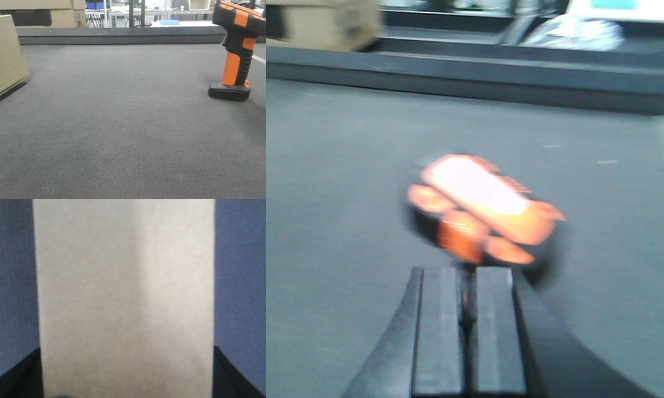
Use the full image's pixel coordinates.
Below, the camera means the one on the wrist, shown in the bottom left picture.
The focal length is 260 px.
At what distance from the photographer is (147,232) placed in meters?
0.073

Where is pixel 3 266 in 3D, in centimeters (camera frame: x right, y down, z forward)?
(-12.1, -3.0, 24.0)

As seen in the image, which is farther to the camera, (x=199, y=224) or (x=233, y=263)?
(x=233, y=263)

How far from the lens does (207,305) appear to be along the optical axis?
77mm

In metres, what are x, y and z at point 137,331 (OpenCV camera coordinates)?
(0.001, 0.009, 0.075)

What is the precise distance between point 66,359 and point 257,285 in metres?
0.233

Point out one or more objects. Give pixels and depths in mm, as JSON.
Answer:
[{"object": "package", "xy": [124, 296], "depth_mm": 75}]

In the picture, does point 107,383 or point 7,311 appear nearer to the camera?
point 107,383

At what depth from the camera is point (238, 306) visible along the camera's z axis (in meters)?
0.261

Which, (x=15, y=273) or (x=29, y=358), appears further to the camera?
(x=15, y=273)

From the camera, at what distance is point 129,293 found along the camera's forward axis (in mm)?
75

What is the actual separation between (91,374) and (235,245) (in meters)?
0.222

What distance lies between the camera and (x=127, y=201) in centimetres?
7.2

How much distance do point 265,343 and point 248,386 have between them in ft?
0.687

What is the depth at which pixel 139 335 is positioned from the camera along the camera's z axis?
0.075 metres

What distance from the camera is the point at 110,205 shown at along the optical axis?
7.3 cm

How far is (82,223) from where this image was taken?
7.3 centimetres

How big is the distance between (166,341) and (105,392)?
2.3 centimetres
